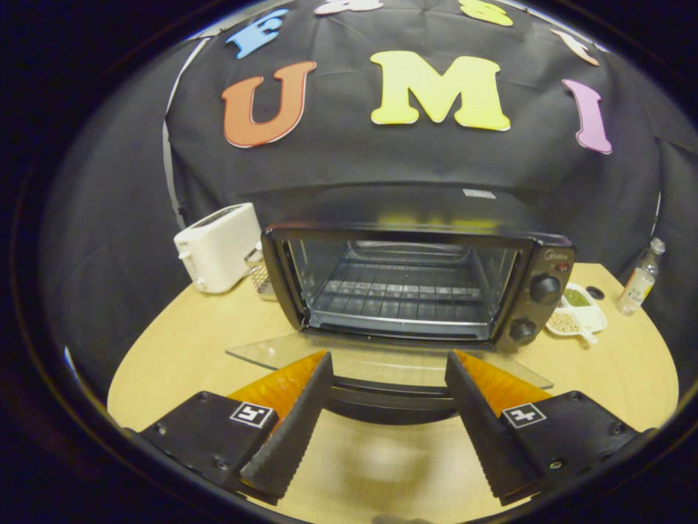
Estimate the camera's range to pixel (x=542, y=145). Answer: It's 38.0 centimeters away.
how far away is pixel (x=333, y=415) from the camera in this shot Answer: Roughly 21.6 centimeters from the viewpoint.
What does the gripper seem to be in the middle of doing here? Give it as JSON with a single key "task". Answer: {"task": "using the toaster oven, whose door is open"}
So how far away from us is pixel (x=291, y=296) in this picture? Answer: I'd say 29.4 centimeters.
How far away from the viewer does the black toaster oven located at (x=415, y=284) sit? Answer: About 37.2 centimeters.
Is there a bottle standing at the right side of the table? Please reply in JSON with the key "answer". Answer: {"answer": "yes"}
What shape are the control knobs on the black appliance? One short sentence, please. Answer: The control knobs are round.
